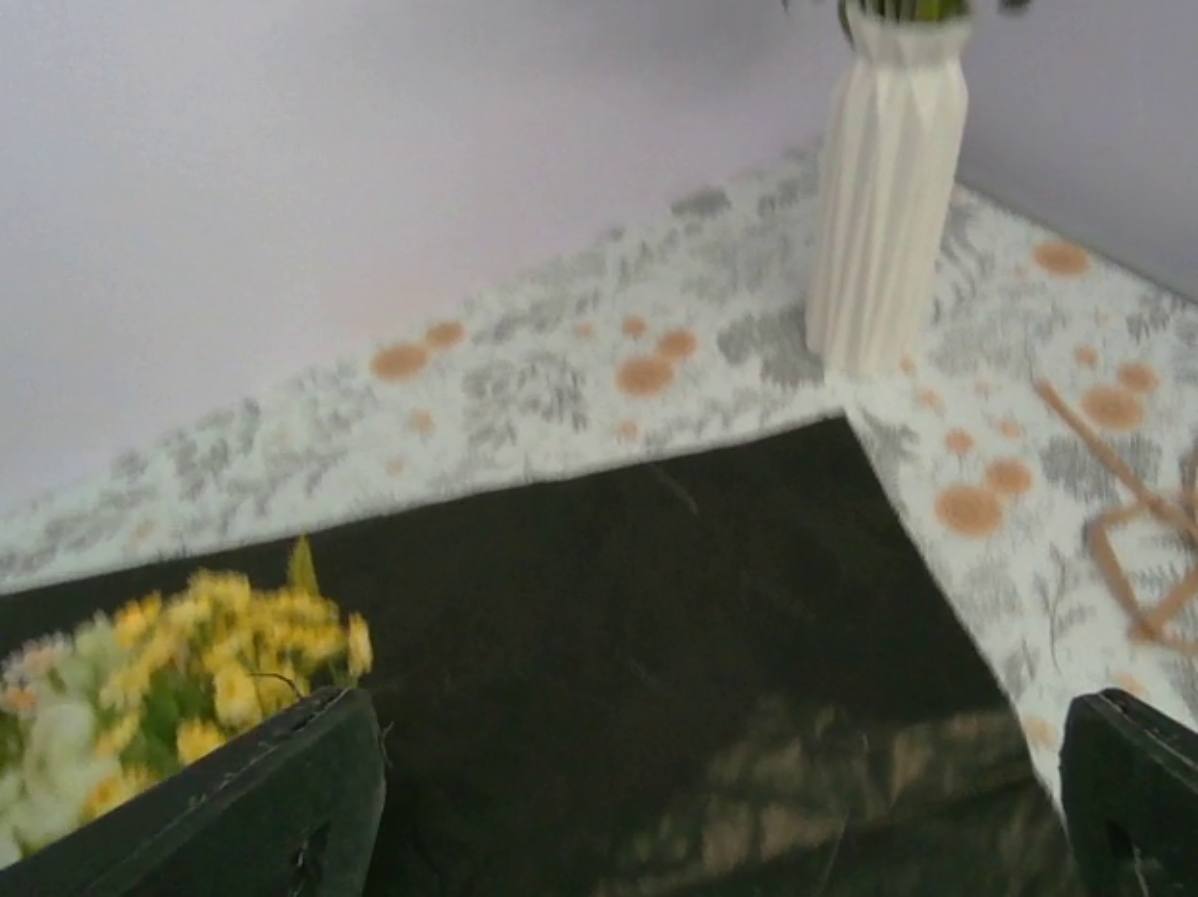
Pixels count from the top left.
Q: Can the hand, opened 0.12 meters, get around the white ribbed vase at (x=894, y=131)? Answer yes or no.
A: Yes.
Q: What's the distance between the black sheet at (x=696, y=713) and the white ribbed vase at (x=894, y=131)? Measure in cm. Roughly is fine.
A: Around 33 centimeters, point to point.
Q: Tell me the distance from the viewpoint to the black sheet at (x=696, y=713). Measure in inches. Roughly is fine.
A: Roughly 17 inches.
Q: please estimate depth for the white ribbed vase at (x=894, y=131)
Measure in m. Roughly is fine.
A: I'd say 0.46 meters.
